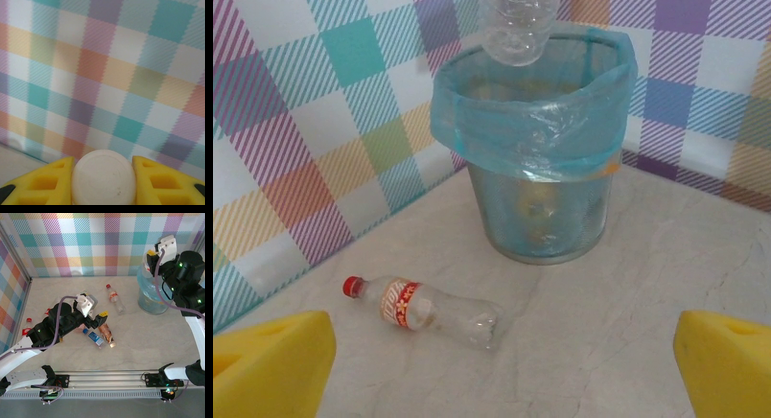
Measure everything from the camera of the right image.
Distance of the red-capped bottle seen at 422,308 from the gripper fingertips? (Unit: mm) 436
